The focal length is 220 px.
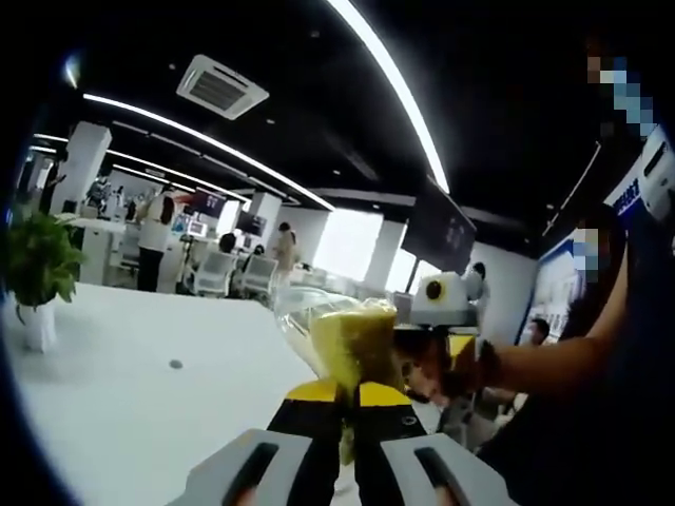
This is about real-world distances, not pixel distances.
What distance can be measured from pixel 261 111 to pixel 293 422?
3.293 metres

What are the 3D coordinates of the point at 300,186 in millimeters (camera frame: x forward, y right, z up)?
(4516, -1056, 1873)

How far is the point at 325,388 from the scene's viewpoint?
9.4cm

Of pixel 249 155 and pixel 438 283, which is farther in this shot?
pixel 249 155

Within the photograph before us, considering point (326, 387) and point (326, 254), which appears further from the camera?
point (326, 254)

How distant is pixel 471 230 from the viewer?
112.0 cm

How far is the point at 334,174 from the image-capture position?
13.433ft

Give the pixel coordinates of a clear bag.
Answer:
[343,343]

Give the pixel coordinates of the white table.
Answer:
(127, 390)

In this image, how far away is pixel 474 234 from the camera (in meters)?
1.149

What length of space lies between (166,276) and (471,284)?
124.46 inches

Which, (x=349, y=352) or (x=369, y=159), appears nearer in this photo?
(x=349, y=352)

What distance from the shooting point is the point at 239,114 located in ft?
5.843

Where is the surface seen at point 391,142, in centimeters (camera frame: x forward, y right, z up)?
(254.5, 56.6, 170.4)

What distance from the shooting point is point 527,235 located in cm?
264.7

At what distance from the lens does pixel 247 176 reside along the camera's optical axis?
483.6 cm

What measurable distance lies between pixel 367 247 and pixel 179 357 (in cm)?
468.9

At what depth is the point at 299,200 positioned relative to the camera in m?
5.835

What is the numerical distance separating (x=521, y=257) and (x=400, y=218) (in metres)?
2.697
